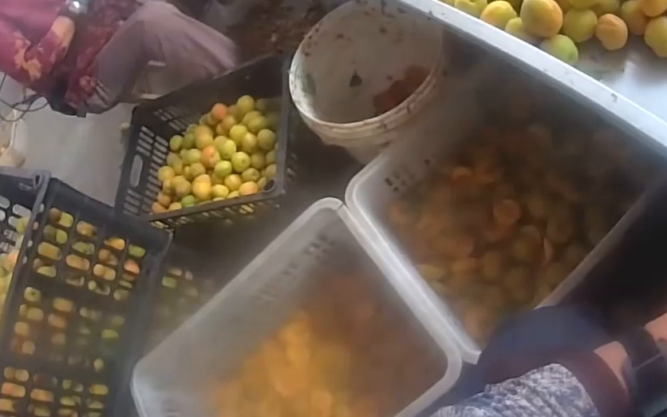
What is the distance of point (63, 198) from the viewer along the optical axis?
0.69 meters

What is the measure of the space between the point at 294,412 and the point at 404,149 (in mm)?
517

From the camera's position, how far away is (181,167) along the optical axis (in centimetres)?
113.5

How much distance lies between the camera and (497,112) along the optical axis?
0.82 metres

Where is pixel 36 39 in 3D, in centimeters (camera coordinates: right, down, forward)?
(-71.5, -38.9, 97.6)

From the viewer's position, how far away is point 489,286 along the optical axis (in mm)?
719

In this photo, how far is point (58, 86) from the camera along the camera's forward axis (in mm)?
1066

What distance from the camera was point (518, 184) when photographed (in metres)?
0.77

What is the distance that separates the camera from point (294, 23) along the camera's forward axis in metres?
1.38

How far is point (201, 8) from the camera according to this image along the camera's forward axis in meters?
1.66

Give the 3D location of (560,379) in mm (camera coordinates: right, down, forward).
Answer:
(156, 121, 298)

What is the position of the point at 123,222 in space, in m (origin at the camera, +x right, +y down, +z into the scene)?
(-0.370, 0.032, 0.816)

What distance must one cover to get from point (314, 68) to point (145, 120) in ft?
1.66

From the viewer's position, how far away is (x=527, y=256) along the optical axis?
70.5 cm
